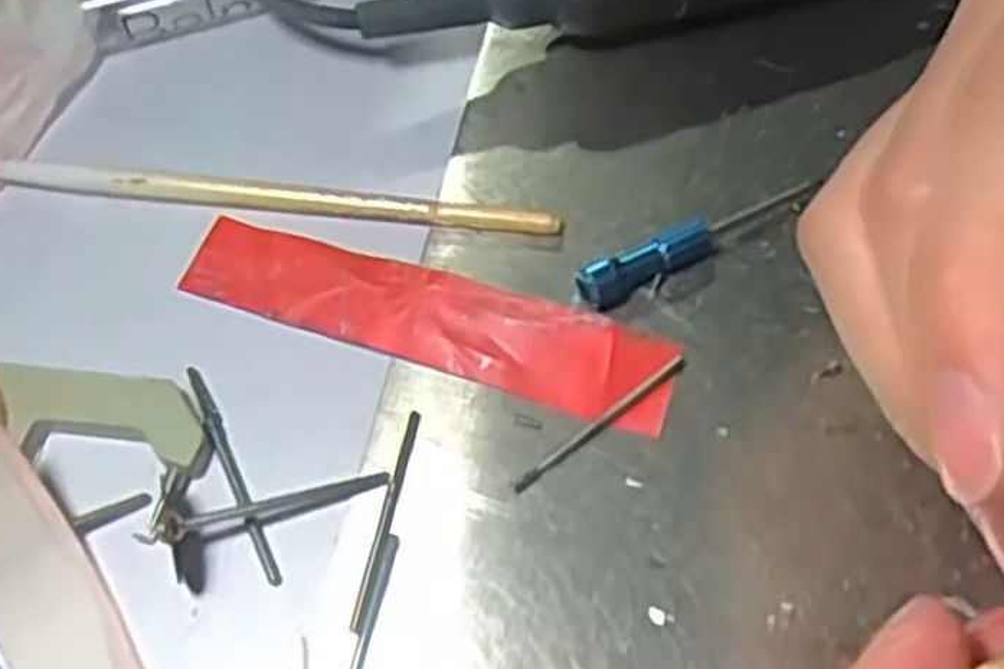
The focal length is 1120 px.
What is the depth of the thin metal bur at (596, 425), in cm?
22.2
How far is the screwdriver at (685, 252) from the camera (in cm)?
24.2
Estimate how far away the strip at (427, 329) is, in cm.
23.9
